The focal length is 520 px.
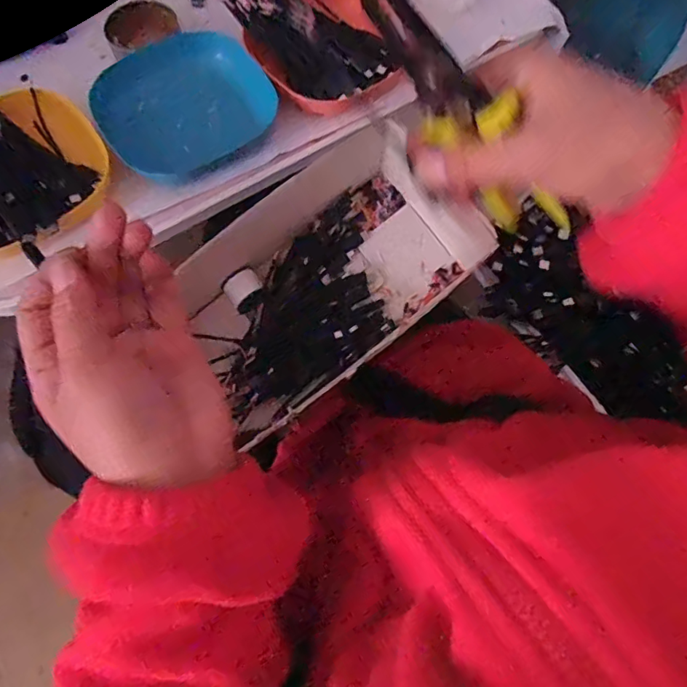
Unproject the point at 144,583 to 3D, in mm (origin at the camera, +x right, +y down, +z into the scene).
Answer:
(-80, 97, 210)

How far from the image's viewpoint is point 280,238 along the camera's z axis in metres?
0.45

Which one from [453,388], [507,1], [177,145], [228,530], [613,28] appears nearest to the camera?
[228,530]

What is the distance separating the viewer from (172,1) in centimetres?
50.8

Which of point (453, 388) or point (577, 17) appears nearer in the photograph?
point (453, 388)

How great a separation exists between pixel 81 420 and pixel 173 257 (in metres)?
0.22

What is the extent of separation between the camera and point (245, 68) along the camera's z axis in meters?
0.44

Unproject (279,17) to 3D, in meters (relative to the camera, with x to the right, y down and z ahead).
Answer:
(-0.054, -0.279, 0.445)

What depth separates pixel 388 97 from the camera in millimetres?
432

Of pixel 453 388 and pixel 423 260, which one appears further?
pixel 423 260

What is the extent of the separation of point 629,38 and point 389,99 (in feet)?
1.72

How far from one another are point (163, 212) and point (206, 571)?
30.1cm

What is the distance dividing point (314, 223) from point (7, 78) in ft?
1.03

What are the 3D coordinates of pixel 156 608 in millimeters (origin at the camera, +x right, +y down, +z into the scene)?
(-75, 106, 209)

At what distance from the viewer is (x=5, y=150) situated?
41.0cm

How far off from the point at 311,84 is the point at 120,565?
1.273 ft

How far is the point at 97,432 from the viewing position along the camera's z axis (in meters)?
0.22

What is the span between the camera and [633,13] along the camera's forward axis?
709mm

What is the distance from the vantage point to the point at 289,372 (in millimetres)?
427

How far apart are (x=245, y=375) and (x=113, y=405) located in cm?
19.2

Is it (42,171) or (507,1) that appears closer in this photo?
(42,171)

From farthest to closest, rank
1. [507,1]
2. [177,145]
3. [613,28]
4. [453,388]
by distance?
[613,28], [507,1], [177,145], [453,388]

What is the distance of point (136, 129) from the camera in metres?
0.43
